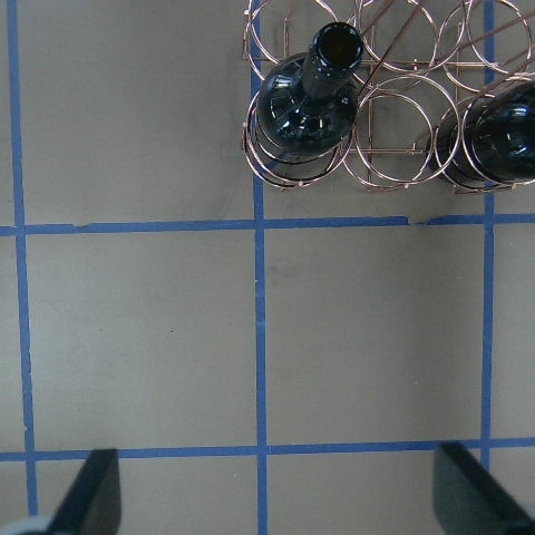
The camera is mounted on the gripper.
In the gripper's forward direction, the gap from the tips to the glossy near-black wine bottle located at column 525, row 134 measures 21 centimetres.
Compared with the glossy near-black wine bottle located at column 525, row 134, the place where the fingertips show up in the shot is lower.
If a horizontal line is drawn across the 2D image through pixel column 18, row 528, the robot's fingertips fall above it.
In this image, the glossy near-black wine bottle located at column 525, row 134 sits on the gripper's right.
